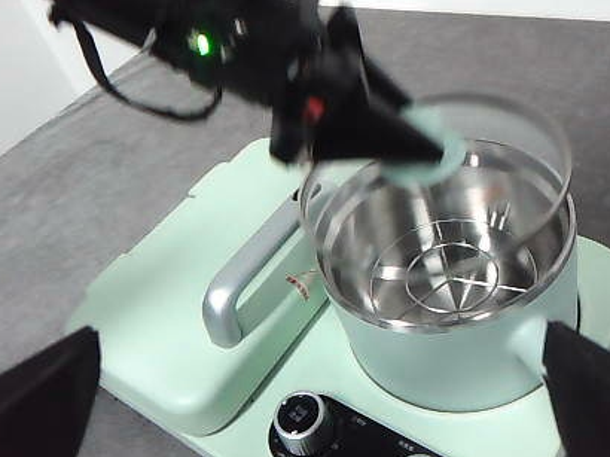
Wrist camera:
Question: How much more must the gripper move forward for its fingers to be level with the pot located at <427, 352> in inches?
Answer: 7.9

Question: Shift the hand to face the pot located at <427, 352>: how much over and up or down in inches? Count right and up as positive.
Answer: +2.2, -5.6

